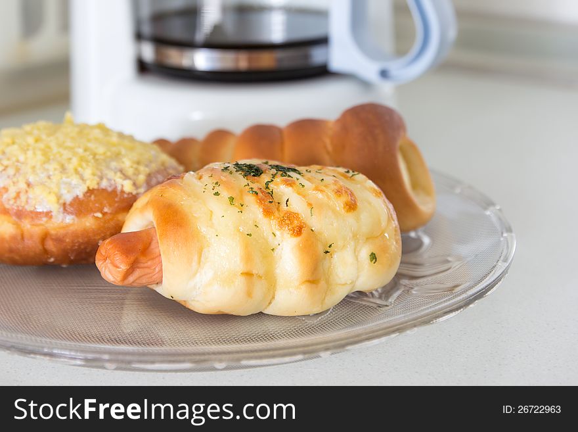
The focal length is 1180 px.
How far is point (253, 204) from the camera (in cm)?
47.3
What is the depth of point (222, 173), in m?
0.49
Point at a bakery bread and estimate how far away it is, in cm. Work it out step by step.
Position in the image: (256, 239)
Edge pixels: (98, 249), (398, 233)
Size in the image = sqrt((398 - 98)^2 + (249 - 233)^2) = 300 px
True size ≈ 12.0 cm
Distance = focal length * true size / size in the image = 1180 * 12.0 / 300 = 47.2 cm
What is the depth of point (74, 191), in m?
0.51
